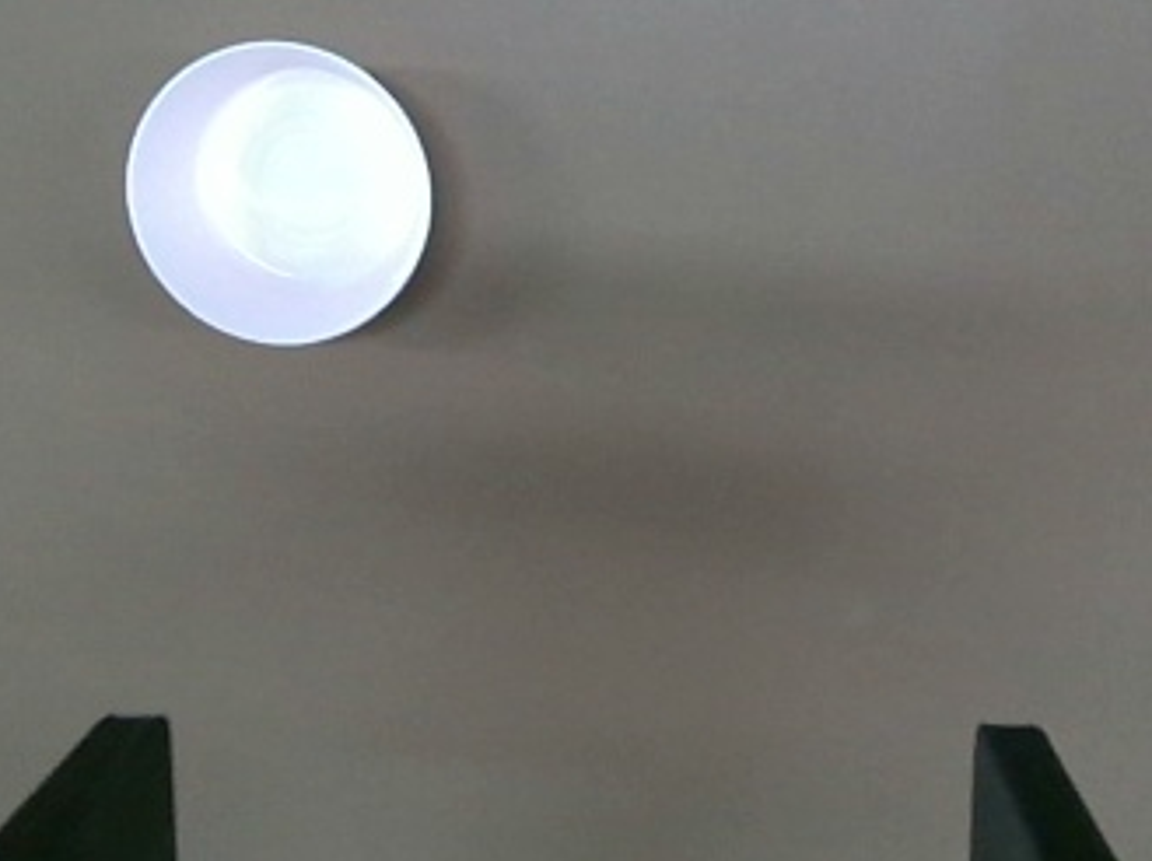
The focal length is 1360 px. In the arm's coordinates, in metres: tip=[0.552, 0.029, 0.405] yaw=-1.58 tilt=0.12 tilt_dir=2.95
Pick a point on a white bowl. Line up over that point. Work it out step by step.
White bowl: pixel (278, 169)
Spot straight below the gripper: (661, 184)
Offset right in the picture ≈ -0.161 m
Offset up in the picture ≈ 0.009 m
Picture right, in the arm's axes = (cos(yaw), sin(yaw)) = (cos(-1.58), sin(-1.58)) = (-0.009, -1.000)
Picture up, in the arm's axes = (-sin(yaw), cos(yaw)) = (1.000, -0.009)
Move = offset right × picture right + offset up × picture up = -0.161 × (-0.009, -1.000) + 0.009 × (1.000, -0.009) = (0.010, 0.161) m
New position = tip + move = (0.552, 0.029) + (0.010, 0.161) = (0.562, 0.190) m
Distance to move = √(0.010² + 0.161²) = 0.161 m
Already lined up (within 0.02 m)? 0.161 ≥ 0.02, so no
